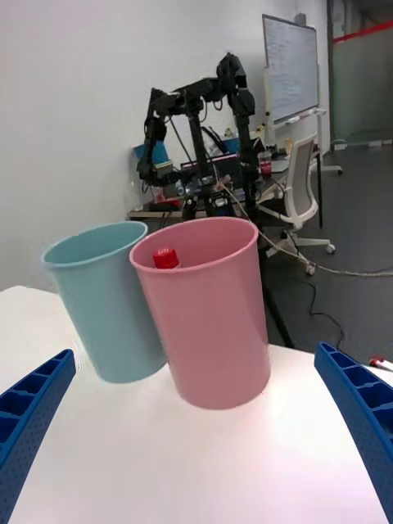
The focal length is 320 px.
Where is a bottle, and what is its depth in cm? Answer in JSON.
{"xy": [164, 257], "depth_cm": 40.7}
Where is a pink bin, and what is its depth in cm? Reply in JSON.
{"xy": [212, 324], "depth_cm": 37.1}
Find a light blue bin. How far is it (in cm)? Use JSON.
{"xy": [96, 279], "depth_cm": 43.5}
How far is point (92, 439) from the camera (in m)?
0.435
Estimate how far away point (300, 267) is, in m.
2.437
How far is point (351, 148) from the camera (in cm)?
607.1
